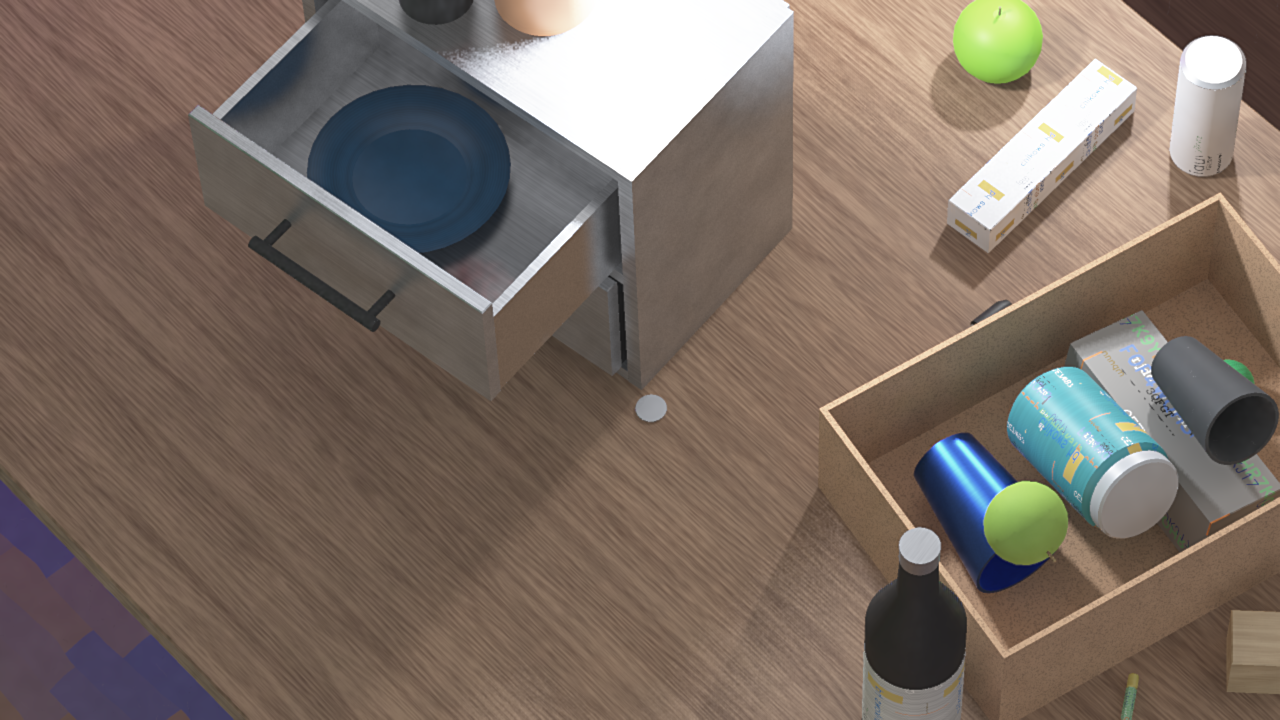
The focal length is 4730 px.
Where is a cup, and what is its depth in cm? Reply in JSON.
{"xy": [964, 503], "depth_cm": 369.5}
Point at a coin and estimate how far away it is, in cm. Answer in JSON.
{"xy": [651, 408], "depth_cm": 383.1}
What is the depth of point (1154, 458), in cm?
364.3
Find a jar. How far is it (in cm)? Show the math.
Position in the image: (1092, 452)
Edges: (1026, 386), (1159, 519)
Span in the image = √((1159 - 1026)² + (519 - 386)²) = 188 px
Physical span ≈ 14.8 cm
Distance from the camera = focal length × physical span / span in the image = 4730 × 14.8 / 188 = 372.4 cm
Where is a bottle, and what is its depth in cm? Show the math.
Position in the image: (914, 640)
Edges: (865, 623), (966, 626)
Span in the image = √((966 - 865)² + (626 - 623)²) = 101 px
Physical span ≈ 7.5 cm
Distance from the camera = focal length × physical span / span in the image = 4730 × 7.5 / 101 = 351.2 cm
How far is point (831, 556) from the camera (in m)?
3.757
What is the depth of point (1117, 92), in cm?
394.3
